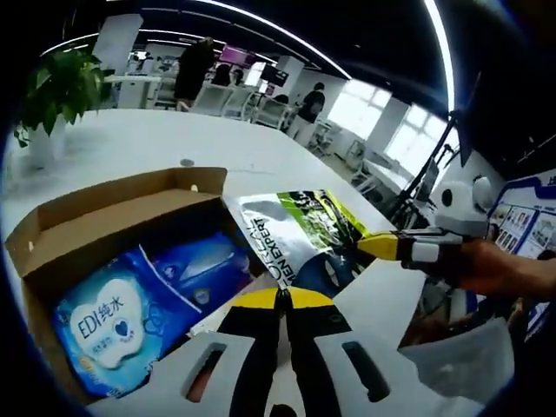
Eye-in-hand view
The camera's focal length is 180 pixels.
> Need depth of the surface at <389, 157> from the camera.
[A] 1457 mm [B] 2951 mm [C] 2074 mm [D] 4199 mm
D
> What's the z-distance of the surface at <259, 165> from the camera?
[A] 1147 mm [B] 575 mm [C] 4553 mm [D] 2285 mm
B
> how far the surface at <354, 300> from the surface at <412, 156>
[A] 9047 mm [B] 4939 mm
B
> From where this photo was taken, how far away is the surface at <354, 300>?
[A] 546 mm [B] 290 mm [C] 1030 mm [D] 1942 mm
B
> Roughly how far is the surface at <232, 89> from the surface at <389, 157> in the actual scene?
[A] 2616 mm [B] 1632 mm [C] 4193 mm [D] 6722 mm
C
> Give me the direct distance from the surface at <269, 171> to the surface at <259, 165>.
[A] 82 mm [B] 20 mm [C] 40 mm [D] 167 mm
C
